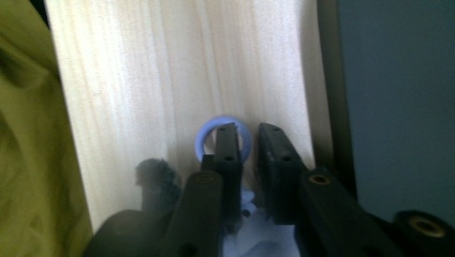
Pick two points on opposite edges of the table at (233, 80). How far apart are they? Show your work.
Physical size ≈ 13.5 cm
Opposite edges: (70, 114), (321, 63)
Size in pixels = √((321 - 70)² + (114 - 63)²) = 256 px
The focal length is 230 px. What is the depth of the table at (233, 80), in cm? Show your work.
Distance = focal length × physical size / size in pixels = 230 × 13.5 / 256 = 12.1 cm
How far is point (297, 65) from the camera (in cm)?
11.0
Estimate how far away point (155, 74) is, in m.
0.120
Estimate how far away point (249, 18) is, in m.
0.110
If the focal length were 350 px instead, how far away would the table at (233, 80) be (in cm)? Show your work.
Distance = focal length × physical size / size in pixels = 350 × 13.5 / 256 = 18.5 cm
